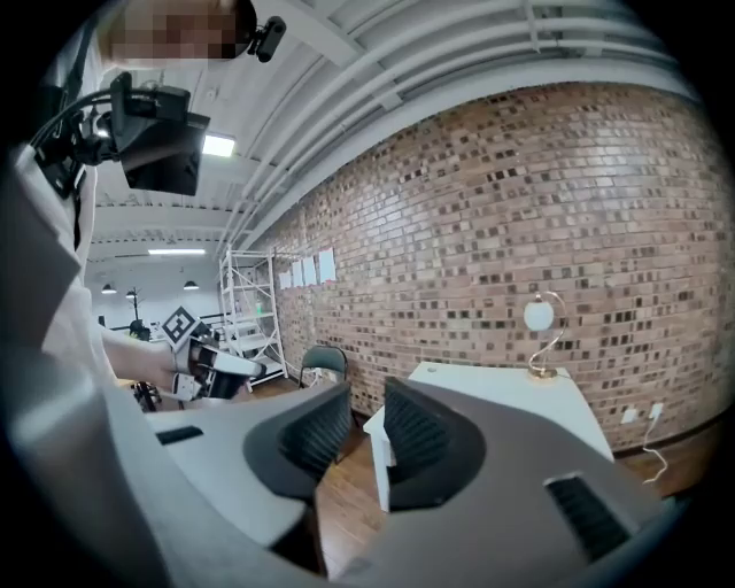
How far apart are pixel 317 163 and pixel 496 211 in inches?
71.61

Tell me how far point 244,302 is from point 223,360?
2.920 m

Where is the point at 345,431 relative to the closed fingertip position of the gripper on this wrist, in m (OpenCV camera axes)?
(-0.007, 0.035, -0.016)

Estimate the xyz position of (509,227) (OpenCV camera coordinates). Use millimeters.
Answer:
(735, -327, 715)

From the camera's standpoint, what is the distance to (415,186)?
1014 mm

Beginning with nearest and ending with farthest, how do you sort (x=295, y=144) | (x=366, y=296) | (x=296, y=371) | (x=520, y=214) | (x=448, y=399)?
(x=448, y=399)
(x=520, y=214)
(x=366, y=296)
(x=295, y=144)
(x=296, y=371)

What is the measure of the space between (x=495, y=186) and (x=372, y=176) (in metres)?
0.881

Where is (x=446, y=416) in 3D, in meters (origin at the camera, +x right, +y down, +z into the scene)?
(0.034, 0.054, 0.061)

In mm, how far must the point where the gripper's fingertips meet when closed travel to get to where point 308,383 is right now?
2342

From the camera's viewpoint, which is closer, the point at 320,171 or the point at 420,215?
the point at 420,215

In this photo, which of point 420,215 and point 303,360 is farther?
point 303,360

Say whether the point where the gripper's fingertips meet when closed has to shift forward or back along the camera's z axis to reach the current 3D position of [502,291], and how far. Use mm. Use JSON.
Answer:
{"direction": "forward", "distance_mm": 660}

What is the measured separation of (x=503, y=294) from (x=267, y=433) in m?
1.037

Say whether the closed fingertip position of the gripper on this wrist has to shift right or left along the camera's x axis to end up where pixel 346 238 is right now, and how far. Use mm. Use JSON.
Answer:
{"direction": "left", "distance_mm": 168}

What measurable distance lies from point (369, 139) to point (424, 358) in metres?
1.774

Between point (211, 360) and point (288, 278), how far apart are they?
6.690ft

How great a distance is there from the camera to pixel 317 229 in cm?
166.3

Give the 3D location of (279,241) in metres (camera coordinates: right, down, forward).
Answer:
(-1.220, -0.693, 2.222)

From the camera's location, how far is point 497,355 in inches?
30.98

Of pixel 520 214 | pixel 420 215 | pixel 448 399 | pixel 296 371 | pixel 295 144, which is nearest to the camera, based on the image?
pixel 448 399

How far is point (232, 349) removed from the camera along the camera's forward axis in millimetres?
2250

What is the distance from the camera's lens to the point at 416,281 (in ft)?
3.519

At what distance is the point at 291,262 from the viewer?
6.665 ft

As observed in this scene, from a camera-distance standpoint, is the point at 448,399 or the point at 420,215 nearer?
the point at 448,399

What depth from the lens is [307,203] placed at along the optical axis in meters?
1.772

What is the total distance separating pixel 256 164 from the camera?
1.684 metres

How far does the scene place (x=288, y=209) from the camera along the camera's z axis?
2048 mm
